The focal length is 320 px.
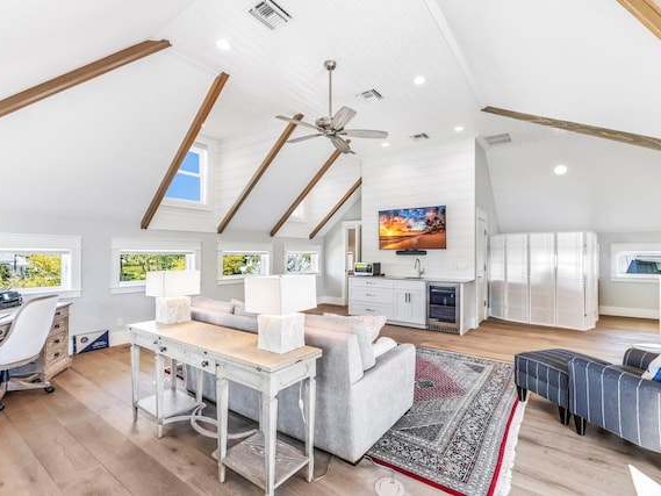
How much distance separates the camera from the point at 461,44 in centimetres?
322

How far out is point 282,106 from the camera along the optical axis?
4702mm

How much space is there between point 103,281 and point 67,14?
359cm

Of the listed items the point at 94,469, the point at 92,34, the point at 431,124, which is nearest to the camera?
the point at 94,469

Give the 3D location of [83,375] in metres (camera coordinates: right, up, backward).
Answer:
(-2.78, -1.44, -3.75)

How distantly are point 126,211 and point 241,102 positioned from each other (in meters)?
2.38

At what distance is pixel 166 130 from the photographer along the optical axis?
422cm

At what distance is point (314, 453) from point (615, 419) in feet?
6.77

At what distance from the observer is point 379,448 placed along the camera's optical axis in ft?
7.44

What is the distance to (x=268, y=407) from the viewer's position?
178 cm

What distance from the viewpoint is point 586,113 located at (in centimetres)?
333

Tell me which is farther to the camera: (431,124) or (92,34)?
(431,124)

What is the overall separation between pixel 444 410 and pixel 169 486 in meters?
2.14

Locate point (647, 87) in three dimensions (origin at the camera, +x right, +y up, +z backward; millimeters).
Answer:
(2414, 1219, -2312)

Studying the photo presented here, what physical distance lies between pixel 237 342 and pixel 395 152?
5.30 meters

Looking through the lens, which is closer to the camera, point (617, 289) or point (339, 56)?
point (339, 56)

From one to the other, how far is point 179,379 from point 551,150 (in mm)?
6740

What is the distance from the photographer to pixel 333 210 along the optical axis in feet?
26.1

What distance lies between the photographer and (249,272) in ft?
23.2

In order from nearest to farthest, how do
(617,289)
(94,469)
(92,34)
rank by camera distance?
(94,469), (92,34), (617,289)

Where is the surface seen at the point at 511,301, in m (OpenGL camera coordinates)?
(3.62, -1.06, -6.19)

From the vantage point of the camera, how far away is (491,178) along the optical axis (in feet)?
21.3

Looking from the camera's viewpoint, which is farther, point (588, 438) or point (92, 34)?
point (92, 34)
